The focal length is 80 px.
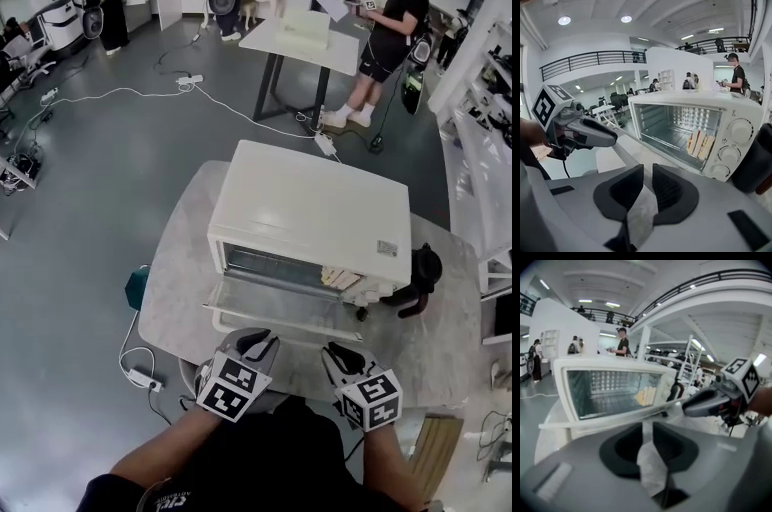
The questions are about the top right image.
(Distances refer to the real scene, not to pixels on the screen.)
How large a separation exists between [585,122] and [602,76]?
4851mm

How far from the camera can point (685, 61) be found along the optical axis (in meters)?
2.638

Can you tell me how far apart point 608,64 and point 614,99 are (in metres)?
2.012

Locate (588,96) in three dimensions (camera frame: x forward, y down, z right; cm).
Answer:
(408.8, -180.3, -352.4)

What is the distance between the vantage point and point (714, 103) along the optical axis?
0.122 meters

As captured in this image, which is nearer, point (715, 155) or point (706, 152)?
point (715, 155)

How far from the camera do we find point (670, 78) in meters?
3.450

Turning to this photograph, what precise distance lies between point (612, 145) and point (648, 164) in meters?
0.221

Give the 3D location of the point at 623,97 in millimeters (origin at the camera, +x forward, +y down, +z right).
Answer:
(3874, -1470, -1125)

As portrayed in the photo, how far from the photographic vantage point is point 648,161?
342 millimetres

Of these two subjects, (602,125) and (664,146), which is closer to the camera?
(602,125)

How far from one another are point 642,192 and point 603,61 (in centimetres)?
504.1

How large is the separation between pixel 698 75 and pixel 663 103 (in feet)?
12.165

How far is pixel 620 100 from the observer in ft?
11.939

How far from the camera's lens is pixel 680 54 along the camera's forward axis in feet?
8.679

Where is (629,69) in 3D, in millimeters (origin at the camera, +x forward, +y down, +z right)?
(3981, -3192, -939)

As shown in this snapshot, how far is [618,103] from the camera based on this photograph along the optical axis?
3.513 metres

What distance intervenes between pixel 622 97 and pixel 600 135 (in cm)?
410.9

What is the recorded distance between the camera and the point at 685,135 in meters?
0.429

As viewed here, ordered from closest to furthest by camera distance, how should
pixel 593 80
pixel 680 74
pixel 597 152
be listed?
pixel 597 152
pixel 680 74
pixel 593 80

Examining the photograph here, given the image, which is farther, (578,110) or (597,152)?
(597,152)

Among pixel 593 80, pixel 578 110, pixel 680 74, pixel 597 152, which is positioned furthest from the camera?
pixel 593 80

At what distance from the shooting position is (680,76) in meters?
3.103
